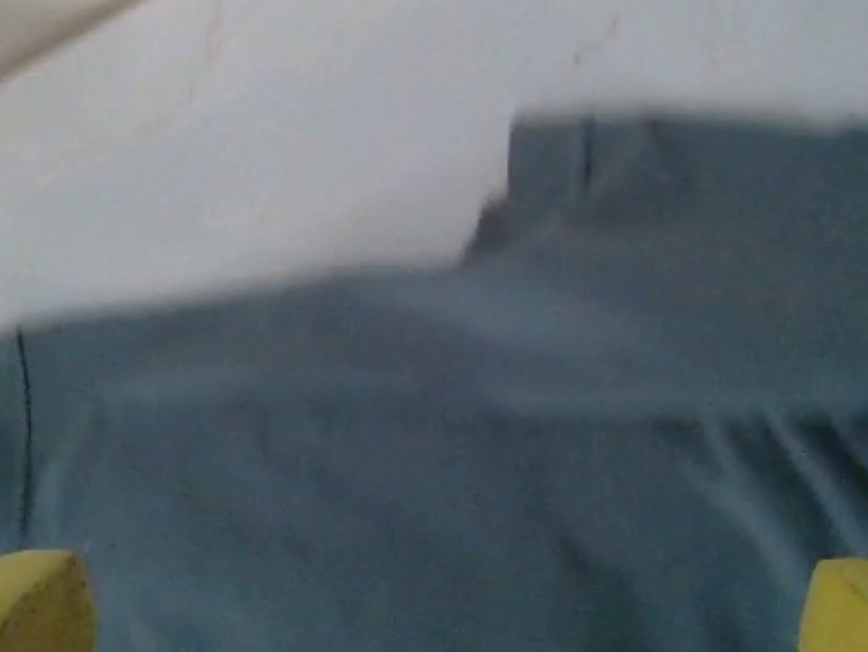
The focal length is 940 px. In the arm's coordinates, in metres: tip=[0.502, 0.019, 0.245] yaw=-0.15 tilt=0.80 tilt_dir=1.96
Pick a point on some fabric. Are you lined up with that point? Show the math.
Fabric: at (451, 548)
Going straight down, the gripper lands at: (771, 500)
Offset right in the image ≈ -0.113 m
Offset up in the image ≈ -0.021 m
Image right, in the arm's axes = (cos(yaw), sin(yaw)) = (cos(-0.15), sin(-0.15)) = (0.989, -0.149)
Image up, in the arm's axes = (-sin(yaw), cos(yaw)) = (0.149, 0.989)
Move = offset right · image right + offset up · image up = -0.113 · (0.989, -0.149) + (-0.021) · (0.149, 0.989) = (-0.115, -0.004) m
Target = tip + move = (0.502, 0.019) + (-0.115, -0.004) = (0.387, 0.015) m
Length of the move = √((-0.115)² + (-0.004)²) = 0.115 m
Lined up (within 0.02 m)? 0.115 ≥ 0.02, so no
